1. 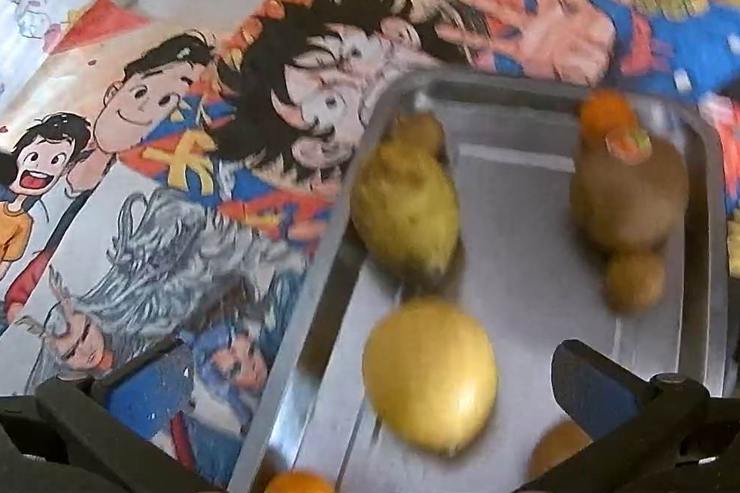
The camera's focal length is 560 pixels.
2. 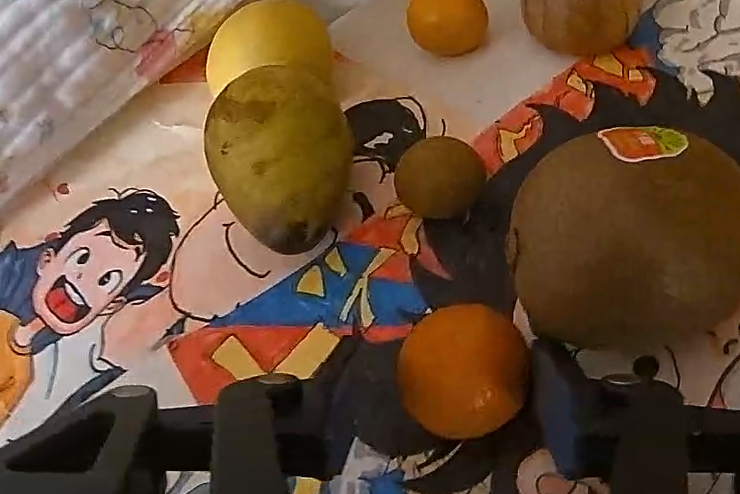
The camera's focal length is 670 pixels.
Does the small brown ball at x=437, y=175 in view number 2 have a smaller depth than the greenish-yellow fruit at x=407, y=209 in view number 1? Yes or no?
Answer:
Yes
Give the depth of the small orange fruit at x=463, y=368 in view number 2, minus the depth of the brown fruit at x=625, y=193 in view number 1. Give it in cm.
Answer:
-9
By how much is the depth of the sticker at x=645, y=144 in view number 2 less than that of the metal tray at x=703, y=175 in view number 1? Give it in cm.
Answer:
11
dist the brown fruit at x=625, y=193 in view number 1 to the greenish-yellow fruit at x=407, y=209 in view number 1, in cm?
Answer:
10
